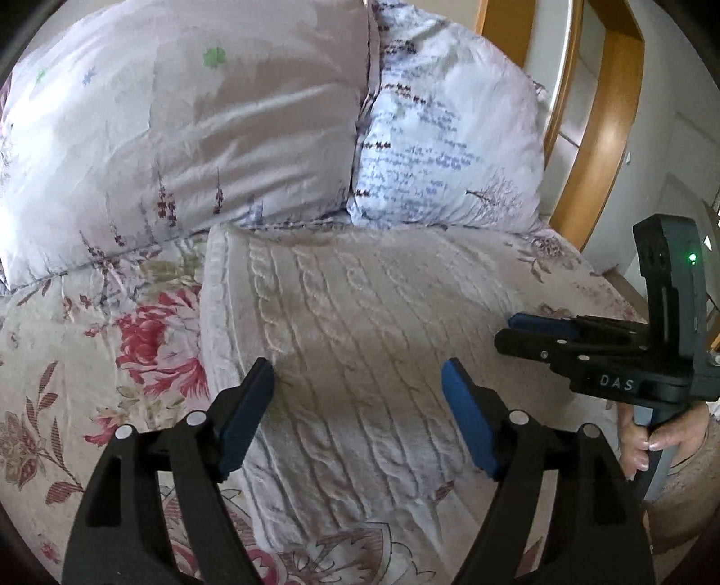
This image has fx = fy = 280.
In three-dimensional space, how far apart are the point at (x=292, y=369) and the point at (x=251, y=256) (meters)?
0.092 meters

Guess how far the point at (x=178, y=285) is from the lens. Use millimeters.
216 millimeters

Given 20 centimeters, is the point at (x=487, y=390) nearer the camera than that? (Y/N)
Y

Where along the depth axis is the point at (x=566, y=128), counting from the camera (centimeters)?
102.8 centimeters

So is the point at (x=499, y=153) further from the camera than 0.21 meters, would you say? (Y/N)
Y

